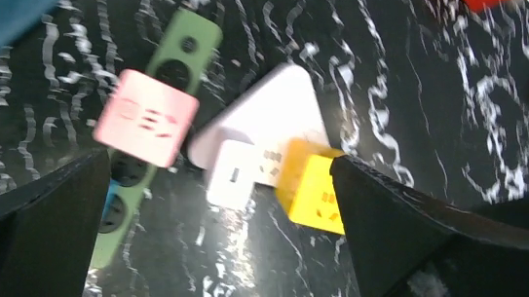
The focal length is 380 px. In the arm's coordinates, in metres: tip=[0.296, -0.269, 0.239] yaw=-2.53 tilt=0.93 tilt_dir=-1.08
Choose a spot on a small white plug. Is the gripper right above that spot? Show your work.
Small white plug: pixel (232, 168)
Where the gripper would land: (188, 146)
Error right in the image ~ 0.030 m
Error up in the image ~ -0.015 m
Image right, in the arm's axes = (cos(yaw), sin(yaw)) = (cos(-2.53), sin(-2.53)) = (-0.819, -0.574)
Image up, in the arm's axes = (-sin(yaw), cos(yaw)) = (0.574, -0.819)
Move = error right * image right + error up * image up = 0.030 * (-0.819, -0.574) + (-0.015) * (0.574, -0.819) = (-0.033, -0.005) m
Target = tip + move = (0.296, -0.269) + (-0.033, -0.005) = (0.263, -0.274) m
Distance to move = sqrt((-0.033)**2 + (-0.005)**2) = 0.033 m
Lined up (within 0.02 m)? 0.033 >= 0.02, so no
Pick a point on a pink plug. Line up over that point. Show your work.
Pink plug: pixel (145, 116)
Where the gripper would land: (188, 146)
Error right in the image ~ -0.037 m
Error up in the image ~ 0.025 m
Image right, in the arm's axes = (cos(yaw), sin(yaw)) = (cos(-2.53), sin(-2.53)) = (-0.819, -0.574)
Image up, in the arm's axes = (-sin(yaw), cos(yaw)) = (0.574, -0.819)
Move = error right * image right + error up * image up = -0.037 * (-0.819, -0.574) + 0.025 * (0.574, -0.819) = (0.045, 0.001) m
Target = tip + move = (0.296, -0.269) + (0.045, 0.001) = (0.341, -0.268) m
Distance to move = sqrt(0.045**2 + 0.001**2) = 0.045 m
Lined up to begin with (within 0.02 m)? 0.045 >= 0.02, so no
